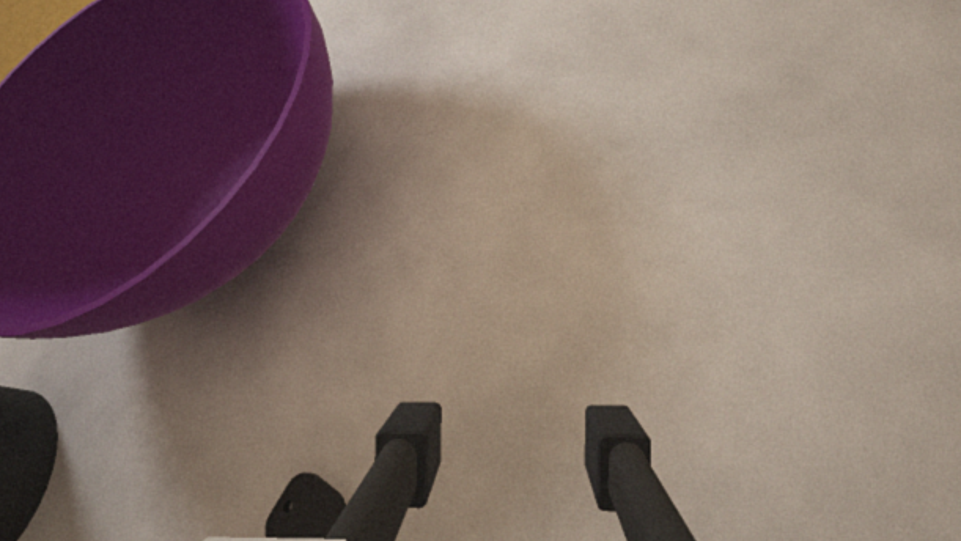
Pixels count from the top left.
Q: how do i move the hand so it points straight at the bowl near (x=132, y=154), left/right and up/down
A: 21.5 cm to the left and 9.7 cm up
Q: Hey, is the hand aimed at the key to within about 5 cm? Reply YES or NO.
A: NO
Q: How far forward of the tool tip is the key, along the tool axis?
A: 6.1 cm
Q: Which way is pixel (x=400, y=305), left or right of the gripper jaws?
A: left
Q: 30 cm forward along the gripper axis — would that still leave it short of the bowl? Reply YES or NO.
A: NO
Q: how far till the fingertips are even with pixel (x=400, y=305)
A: 9.1 cm
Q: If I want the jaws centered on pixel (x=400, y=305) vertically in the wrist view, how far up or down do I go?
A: 2.1 cm up
